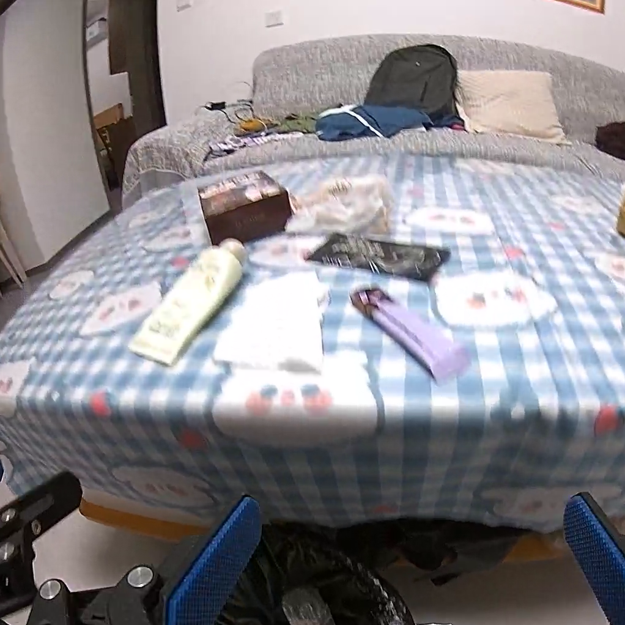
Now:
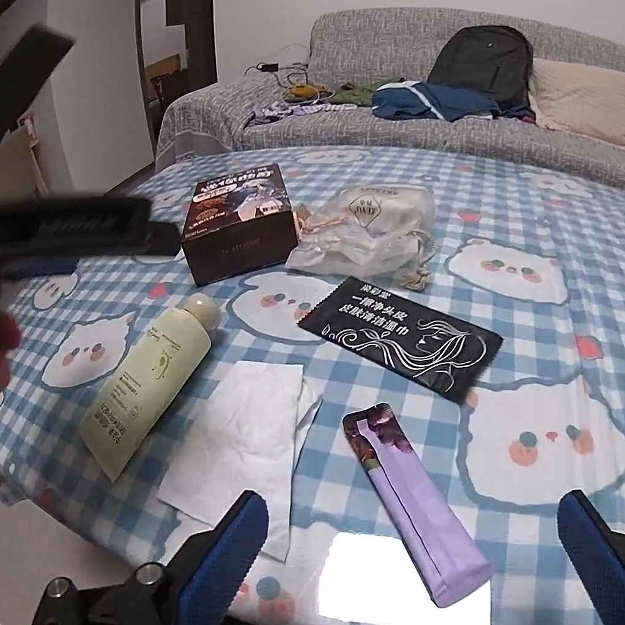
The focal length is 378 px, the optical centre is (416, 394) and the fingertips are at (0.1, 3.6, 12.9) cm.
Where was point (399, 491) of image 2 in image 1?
[396, 320]
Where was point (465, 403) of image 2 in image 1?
[430, 284]
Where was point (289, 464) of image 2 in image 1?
[317, 318]
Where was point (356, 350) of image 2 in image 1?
[349, 266]
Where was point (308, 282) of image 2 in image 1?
[303, 239]
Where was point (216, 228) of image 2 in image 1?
[232, 207]
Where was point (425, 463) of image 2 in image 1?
[410, 312]
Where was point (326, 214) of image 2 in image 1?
[310, 196]
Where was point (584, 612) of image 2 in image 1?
[545, 379]
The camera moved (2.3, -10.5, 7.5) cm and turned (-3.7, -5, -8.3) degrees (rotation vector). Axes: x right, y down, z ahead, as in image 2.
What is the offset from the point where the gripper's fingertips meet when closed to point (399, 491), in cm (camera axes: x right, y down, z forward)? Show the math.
In image 1: (396, 320)
Lens distortion: small
Corrected for the turn = (396, 320) rotated by (3.7, 5, 8.3) degrees = (442, 295)
Parallax in y = 295 - 491 = -196 px
Pixels from centre = 295 - 394 = -99 px
Depth = (focal length * move down - pixels from centre * move ahead) / parallax = (378 * (-10.5) - (-99) * 7.5) / (-196) = (-3969 - (-742.5)) / (-196) = -3226.5 / (-196) = 16.5 cm
Right of the camera = (x - centre x) * depth / focal length = (399 - 416) * 16.5 / 378 = -0.7 cm
Down from the camera = (y - centre y) * depth / focal length = (491 - 394) * 16.5 / 378 = 4.2 cm
From the fingertips = (right, down, depth) - fingertips = (-0.7, 4.2, 16.5) - (0.1, 3.6, 12.9) = (-0.8, 0.6, 3.6) cm
Would closing now pinch that exact spot? no
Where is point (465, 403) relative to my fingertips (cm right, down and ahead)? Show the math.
In image 1: (430, 284)
Lens distortion: small
Corrected for the turn = (430, 284) rotated by (3.7, 5, 8.3) degrees = (482, 262)
Parallax in y = 262 - 403 = -141 px
Pixels from centre = 262 - 394 = -132 px
Depth = (focal length * move down - pixels from centre * move ahead) / parallax = (378 * (-10.5) - (-132) * 7.5) / (-141) = (-3969 - (-990)) / (-141) = -2979 / (-141) = 21.1 cm
Right of the camera = (x - centre x) * depth / focal length = (465 - 416) * 21.1 / 378 = 2.7 cm
Down from the camera = (y - centre y) * depth / focal length = (403 - 394) * 21.1 / 378 = 0.5 cm
From the fingertips = (right, down, depth) - fingertips = (2.7, 0.5, 21.1) - (0.1, 3.6, 12.9) = (2.6, -3.1, 8.2) cm
Would closing now pinch that exact spot? no
